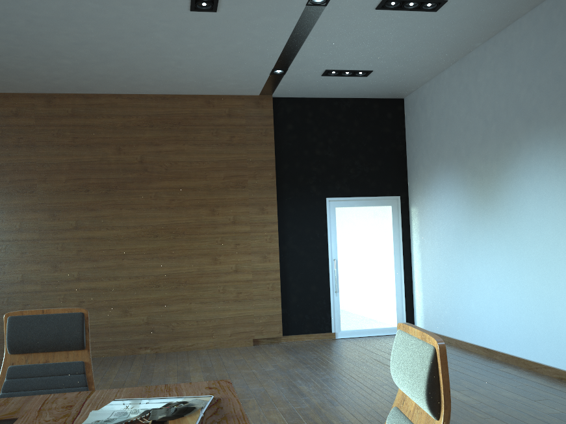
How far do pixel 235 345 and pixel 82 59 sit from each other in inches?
170

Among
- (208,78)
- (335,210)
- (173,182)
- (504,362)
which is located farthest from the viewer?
(335,210)

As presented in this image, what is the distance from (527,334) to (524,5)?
3.37 meters

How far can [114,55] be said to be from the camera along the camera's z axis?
6.76m

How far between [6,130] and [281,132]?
3.86m

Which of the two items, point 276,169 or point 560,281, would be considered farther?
point 276,169

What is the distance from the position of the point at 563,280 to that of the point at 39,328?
4753 mm

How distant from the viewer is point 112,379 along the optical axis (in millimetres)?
6422

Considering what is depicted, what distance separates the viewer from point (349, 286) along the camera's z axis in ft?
29.0

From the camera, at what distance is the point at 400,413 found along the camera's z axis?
168 cm

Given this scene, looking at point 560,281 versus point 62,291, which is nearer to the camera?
point 560,281

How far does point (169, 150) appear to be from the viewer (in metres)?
8.37

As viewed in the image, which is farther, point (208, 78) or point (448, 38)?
point (208, 78)

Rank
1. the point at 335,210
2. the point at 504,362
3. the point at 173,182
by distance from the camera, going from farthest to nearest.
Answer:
the point at 335,210 > the point at 173,182 > the point at 504,362

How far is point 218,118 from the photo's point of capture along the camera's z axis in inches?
336

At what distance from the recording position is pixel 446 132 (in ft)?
25.7

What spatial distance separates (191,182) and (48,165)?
1.97 meters

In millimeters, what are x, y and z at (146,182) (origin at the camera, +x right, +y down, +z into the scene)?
(-1955, -416, 8278)

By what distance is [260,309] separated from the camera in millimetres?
8433

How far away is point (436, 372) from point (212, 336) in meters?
7.14

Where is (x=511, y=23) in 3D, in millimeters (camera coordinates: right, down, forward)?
(2457, -2027, 6299)

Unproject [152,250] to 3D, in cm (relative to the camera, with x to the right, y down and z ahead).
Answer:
(-187, 55, 822)

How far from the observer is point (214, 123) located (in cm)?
852
